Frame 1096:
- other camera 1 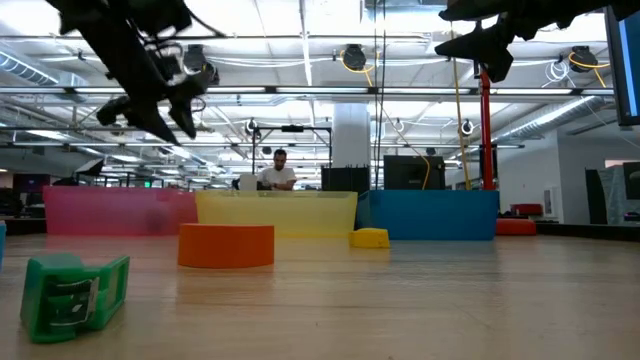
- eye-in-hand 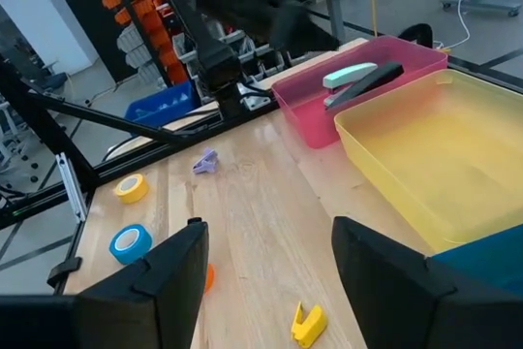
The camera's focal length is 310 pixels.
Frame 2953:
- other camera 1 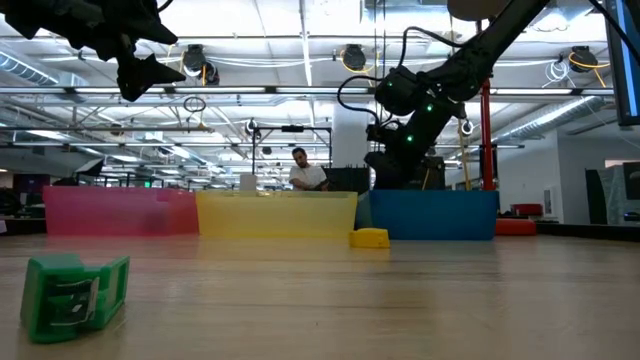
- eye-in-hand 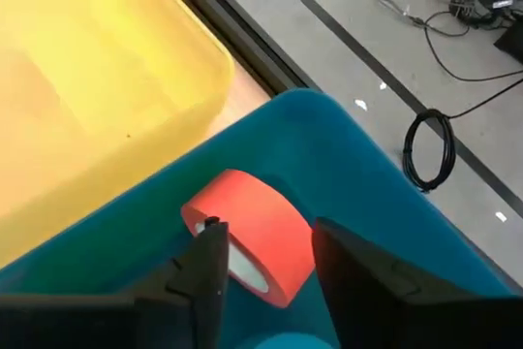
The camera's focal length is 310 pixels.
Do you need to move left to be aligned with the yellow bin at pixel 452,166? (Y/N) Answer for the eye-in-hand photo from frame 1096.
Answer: N
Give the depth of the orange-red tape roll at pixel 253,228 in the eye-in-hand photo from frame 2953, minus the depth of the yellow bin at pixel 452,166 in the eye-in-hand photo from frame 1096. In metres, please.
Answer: -0.287
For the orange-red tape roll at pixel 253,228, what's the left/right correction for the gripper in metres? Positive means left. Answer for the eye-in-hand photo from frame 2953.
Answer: 0.006
